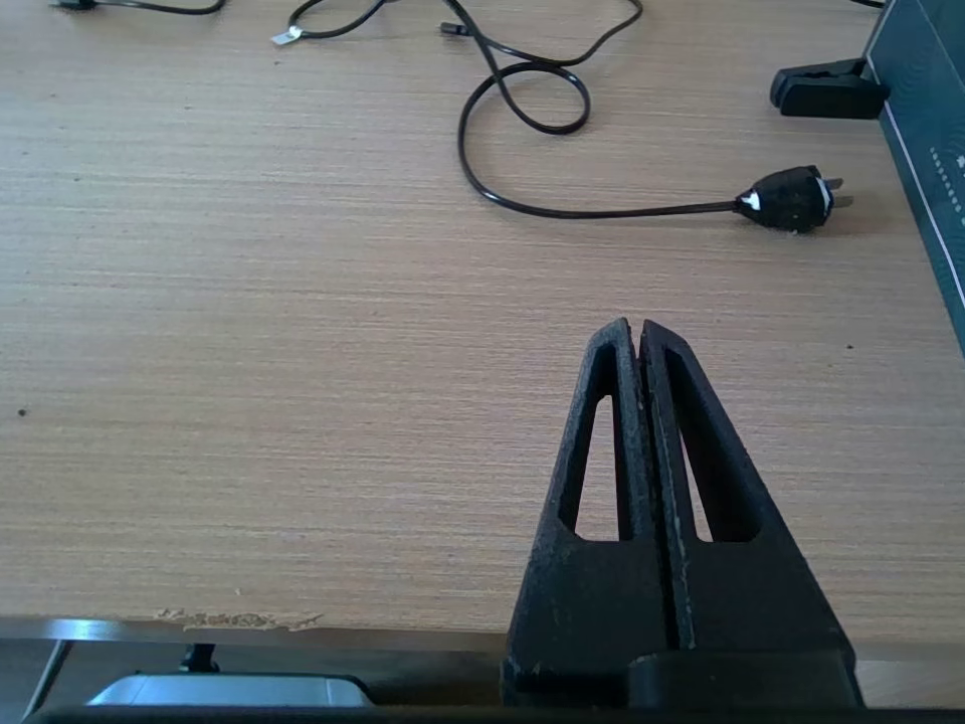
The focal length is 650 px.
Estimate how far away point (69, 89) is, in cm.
36.8
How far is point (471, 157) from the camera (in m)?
0.34
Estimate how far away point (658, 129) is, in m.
0.36
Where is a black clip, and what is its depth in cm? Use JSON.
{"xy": [822, 92], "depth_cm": 35.9}
